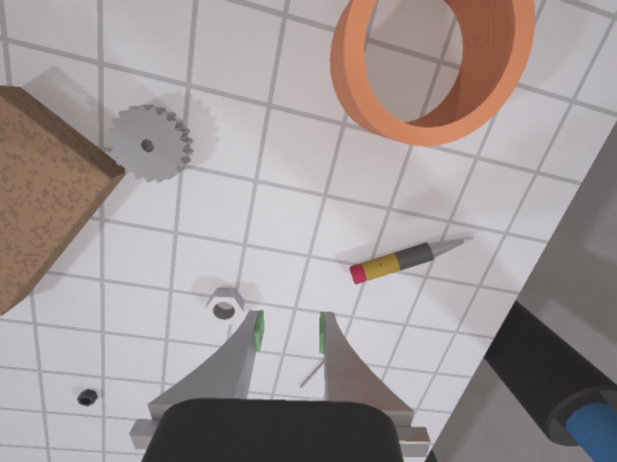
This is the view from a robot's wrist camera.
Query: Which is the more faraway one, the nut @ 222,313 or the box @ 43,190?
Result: the nut
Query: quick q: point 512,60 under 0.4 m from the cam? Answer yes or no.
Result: yes
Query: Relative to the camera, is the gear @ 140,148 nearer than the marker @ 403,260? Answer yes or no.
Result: yes
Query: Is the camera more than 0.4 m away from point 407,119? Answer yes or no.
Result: no
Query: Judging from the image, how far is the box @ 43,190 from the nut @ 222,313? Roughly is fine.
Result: 0.14 m
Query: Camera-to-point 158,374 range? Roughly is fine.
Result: 0.28 m
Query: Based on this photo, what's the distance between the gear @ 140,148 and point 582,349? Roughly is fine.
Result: 0.72 m
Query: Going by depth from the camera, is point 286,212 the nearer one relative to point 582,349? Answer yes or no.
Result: yes
